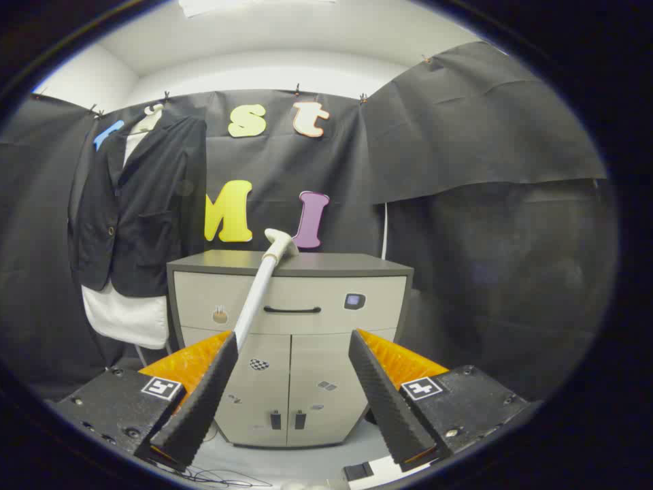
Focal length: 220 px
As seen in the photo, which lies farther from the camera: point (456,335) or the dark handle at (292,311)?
Of the pair point (456,335) and the dark handle at (292,311), the one farther out is point (456,335).
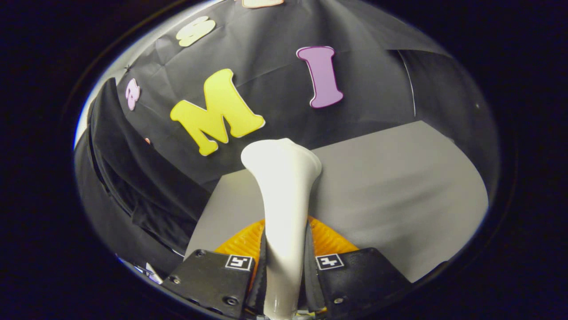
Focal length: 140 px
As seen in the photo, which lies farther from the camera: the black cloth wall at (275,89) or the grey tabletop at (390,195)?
Of the pair the black cloth wall at (275,89) and the grey tabletop at (390,195), the one farther out is the black cloth wall.
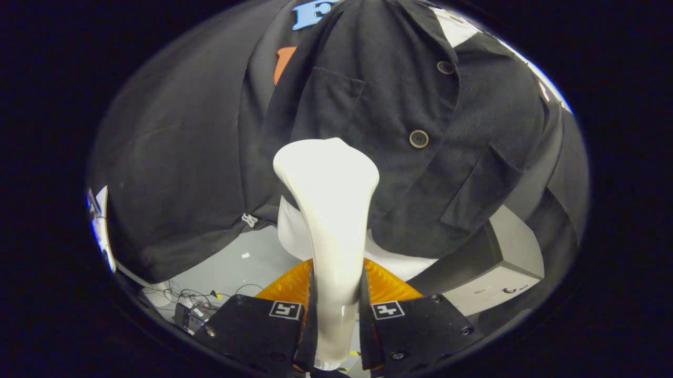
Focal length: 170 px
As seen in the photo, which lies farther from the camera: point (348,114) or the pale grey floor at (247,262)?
Of the pair point (348,114) and the pale grey floor at (247,262), the one farther out is the pale grey floor at (247,262).
